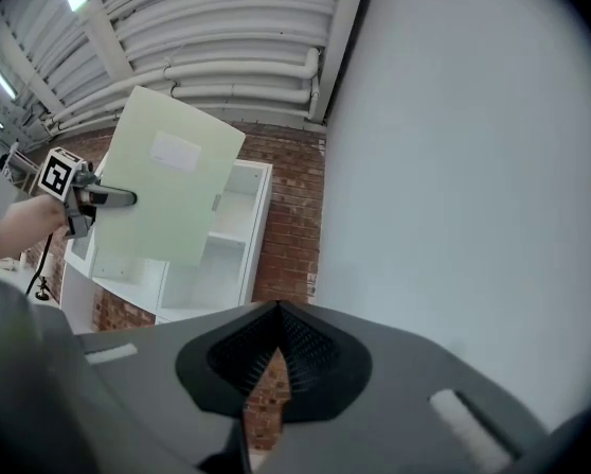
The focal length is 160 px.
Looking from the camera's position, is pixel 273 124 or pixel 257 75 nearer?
pixel 257 75

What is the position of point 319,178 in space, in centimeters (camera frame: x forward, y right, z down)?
(96.8, 15.4, -36.5)

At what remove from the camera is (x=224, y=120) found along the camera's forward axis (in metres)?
1.00

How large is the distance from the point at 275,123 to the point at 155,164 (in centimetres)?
112.2

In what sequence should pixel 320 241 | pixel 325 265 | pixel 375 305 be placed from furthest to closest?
1. pixel 320 241
2. pixel 325 265
3. pixel 375 305

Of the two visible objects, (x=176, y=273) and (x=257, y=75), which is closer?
(x=176, y=273)

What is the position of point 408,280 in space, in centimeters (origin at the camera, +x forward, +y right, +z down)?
(26.8, 21.2, 8.4)

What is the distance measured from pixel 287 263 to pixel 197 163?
0.65 m

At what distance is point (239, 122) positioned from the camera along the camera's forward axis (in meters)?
1.01

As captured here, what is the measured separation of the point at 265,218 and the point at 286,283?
34.1cm

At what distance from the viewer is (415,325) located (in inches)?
8.82

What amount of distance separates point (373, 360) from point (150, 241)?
37.5 centimetres

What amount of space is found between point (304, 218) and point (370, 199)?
0.47 m

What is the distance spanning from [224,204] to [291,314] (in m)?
0.80

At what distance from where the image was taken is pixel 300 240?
0.86 m

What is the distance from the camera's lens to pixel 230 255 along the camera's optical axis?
0.71 meters

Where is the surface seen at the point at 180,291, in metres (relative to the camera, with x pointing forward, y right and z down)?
(0.535, -0.450, 0.223)

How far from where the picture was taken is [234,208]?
77.3cm

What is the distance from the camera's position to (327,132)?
1.03 meters

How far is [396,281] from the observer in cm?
29.9

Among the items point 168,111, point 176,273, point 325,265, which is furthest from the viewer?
point 325,265

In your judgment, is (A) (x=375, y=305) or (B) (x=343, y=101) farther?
(B) (x=343, y=101)

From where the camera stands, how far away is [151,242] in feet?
0.82
